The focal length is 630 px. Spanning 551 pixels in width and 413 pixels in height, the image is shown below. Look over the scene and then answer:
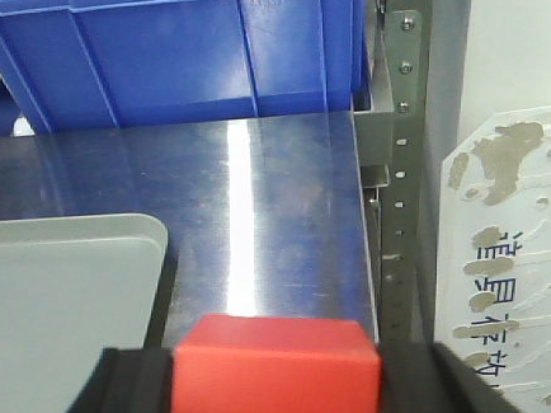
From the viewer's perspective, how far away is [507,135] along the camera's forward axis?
0.82 meters

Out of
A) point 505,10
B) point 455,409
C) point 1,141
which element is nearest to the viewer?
point 455,409

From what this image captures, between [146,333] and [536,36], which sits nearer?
[146,333]

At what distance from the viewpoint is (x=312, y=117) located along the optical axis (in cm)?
56.7

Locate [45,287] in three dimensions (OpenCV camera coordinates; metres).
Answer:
(-0.159, 0.056, 0.435)

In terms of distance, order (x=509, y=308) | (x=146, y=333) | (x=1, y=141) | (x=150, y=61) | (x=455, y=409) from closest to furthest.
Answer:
1. (x=455, y=409)
2. (x=146, y=333)
3. (x=150, y=61)
4. (x=1, y=141)
5. (x=509, y=308)

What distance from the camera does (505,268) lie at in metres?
0.97

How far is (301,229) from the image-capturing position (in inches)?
17.82

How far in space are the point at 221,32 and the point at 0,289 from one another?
0.26 metres

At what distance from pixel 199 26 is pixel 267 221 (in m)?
0.17

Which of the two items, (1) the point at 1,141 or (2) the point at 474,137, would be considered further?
(2) the point at 474,137

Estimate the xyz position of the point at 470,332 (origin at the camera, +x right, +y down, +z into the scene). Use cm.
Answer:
(32.4, 20.9, 105.0)

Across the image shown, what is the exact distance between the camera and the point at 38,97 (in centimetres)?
56.5

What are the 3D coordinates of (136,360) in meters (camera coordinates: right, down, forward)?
(-0.024, 0.026, 0.107)

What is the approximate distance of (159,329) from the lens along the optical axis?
39.6 cm

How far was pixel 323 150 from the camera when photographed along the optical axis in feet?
1.73

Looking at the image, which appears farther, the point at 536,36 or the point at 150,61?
the point at 536,36

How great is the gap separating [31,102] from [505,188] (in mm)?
621

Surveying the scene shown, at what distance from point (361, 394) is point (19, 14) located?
19.47 inches

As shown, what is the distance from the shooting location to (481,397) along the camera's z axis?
0.09m

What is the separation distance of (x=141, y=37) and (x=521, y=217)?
0.62m

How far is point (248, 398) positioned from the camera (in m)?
0.10

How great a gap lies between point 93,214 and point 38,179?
8.1 centimetres
